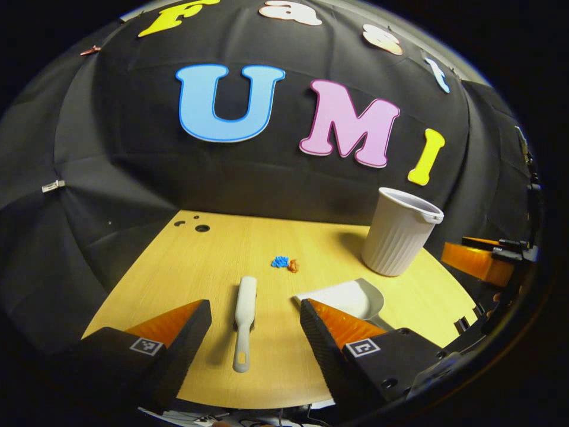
> From this vantage point, how far off is the spot at pixel [243, 134], in meters?
0.458 metres.
> Camera-to-spot at pixel [334, 338] range, in meters?
0.079 metres.
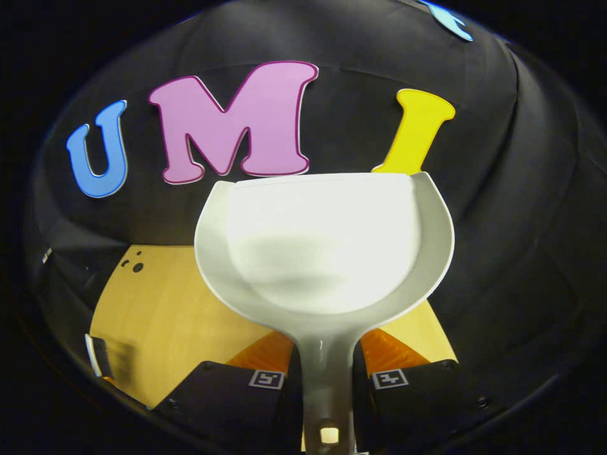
> From this vantage point, how far off is the spot at pixel [251, 110], in meters?
0.249 metres.
> Camera-to-spot at pixel [309, 352] range, in meters?
0.090 metres.
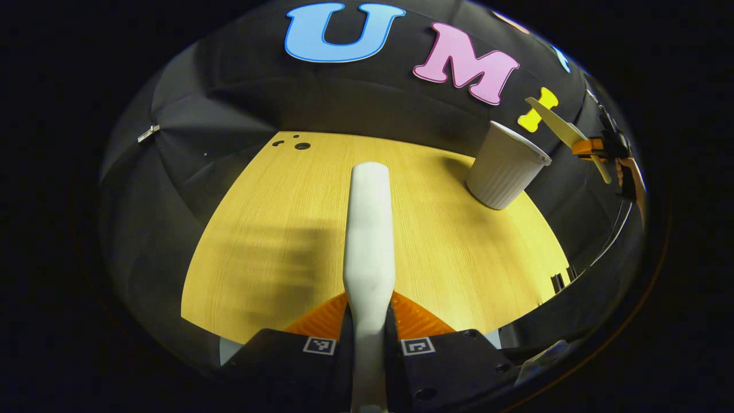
> From this vantage point, how far off is the spot at pixel [289, 136], in meters?
0.657 metres.
> Camera-to-spot at pixel [320, 247] range, in meters?
0.324 metres.
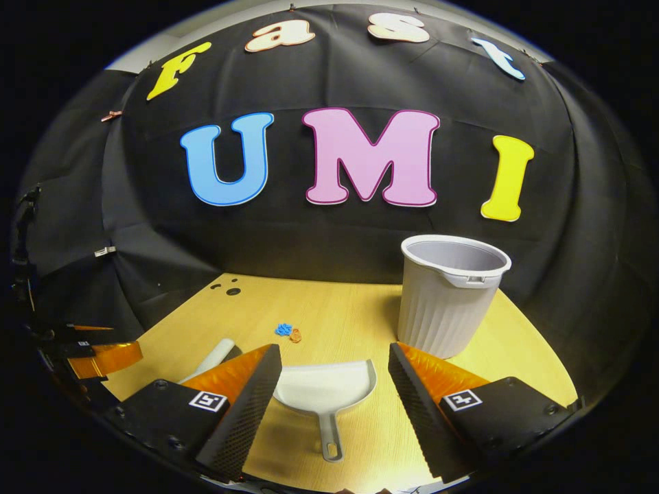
> From this vantage point, how far off is the spot at pixel [517, 228], in meters?
0.479 metres.
> Camera-to-spot at pixel [355, 130] range, in meters?
0.467 metres.
